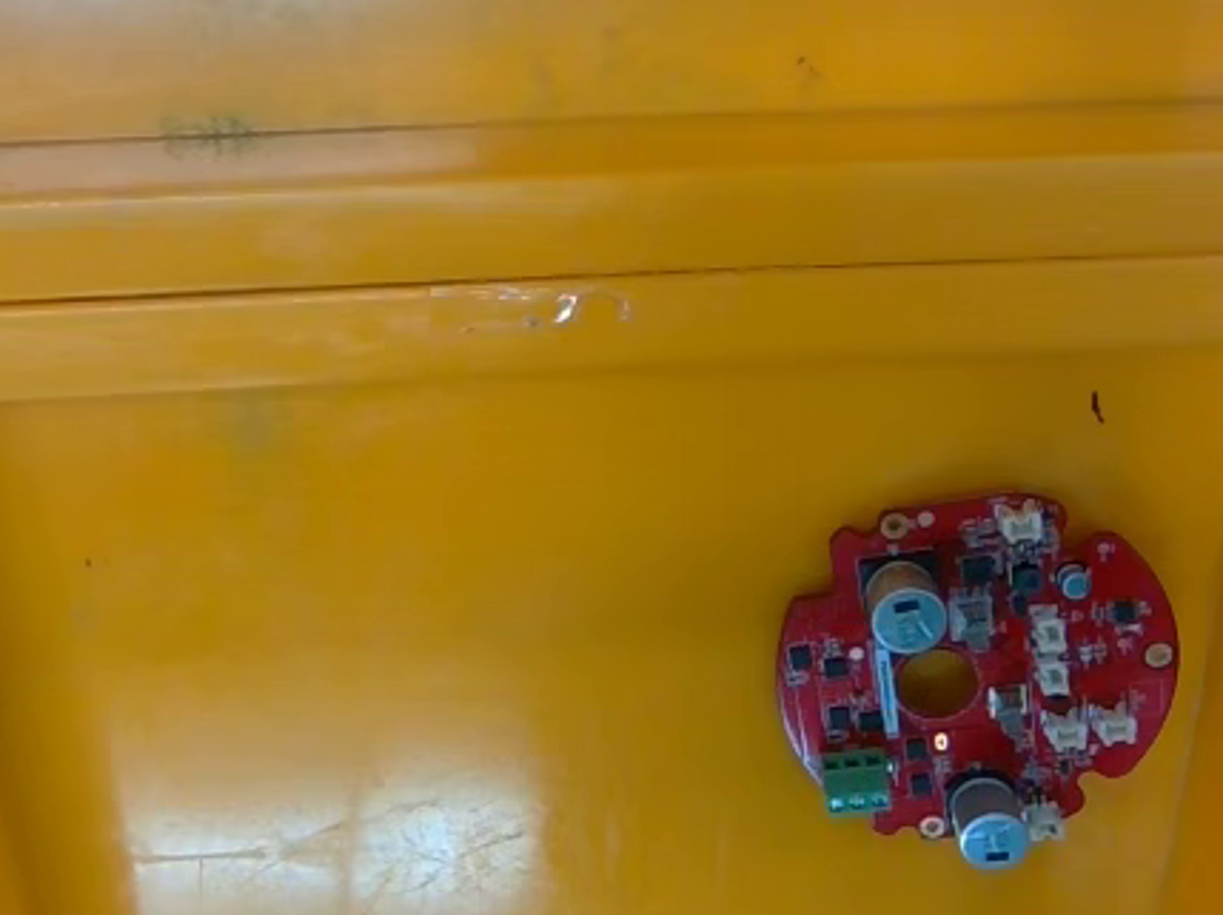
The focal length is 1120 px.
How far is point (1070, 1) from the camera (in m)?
0.22
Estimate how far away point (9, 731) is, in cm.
27.2
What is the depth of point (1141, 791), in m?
0.29
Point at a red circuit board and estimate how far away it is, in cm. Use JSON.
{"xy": [1061, 662], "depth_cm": 25.4}
